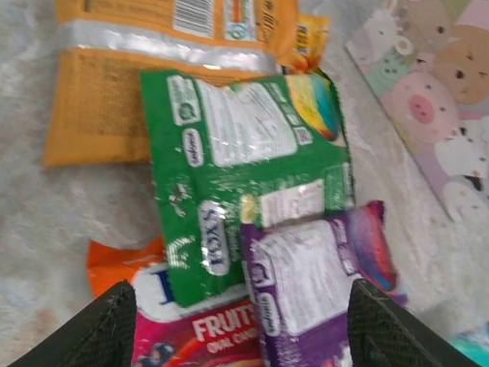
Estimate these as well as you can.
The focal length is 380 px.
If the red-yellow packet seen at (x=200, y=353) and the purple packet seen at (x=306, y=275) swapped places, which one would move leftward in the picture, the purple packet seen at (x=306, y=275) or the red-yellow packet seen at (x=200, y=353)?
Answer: The purple packet
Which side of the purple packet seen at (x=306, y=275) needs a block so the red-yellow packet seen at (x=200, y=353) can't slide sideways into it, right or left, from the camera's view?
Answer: Left
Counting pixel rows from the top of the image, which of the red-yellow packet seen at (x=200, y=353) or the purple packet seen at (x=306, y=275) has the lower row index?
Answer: The purple packet
